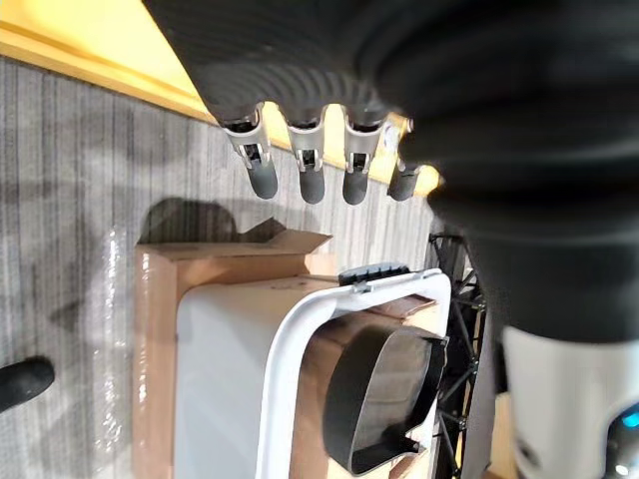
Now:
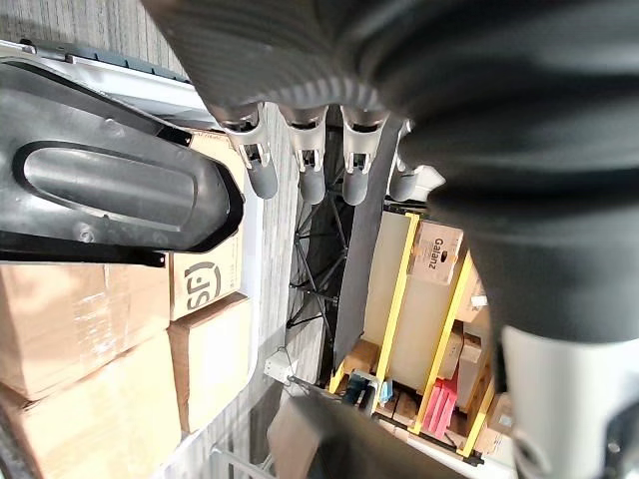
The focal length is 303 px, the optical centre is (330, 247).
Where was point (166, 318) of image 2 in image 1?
out of view
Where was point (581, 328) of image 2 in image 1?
on the gripper
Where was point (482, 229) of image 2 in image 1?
on the gripper
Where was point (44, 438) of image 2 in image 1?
out of view
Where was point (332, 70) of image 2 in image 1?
on the gripper
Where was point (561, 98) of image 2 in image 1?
on the gripper
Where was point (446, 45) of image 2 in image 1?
on the gripper
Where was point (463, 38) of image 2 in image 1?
on the gripper
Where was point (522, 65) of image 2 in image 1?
on the gripper
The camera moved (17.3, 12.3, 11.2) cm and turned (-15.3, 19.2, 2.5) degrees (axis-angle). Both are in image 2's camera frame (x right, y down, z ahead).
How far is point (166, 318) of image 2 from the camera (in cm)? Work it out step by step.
Match in image 1: out of view, so can't triangulate
Depth by eye ≈ 38.3 cm
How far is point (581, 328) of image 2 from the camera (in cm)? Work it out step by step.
Match in image 1: it moves with the camera, so can't triangulate
Depth by eye ≈ 4.6 cm
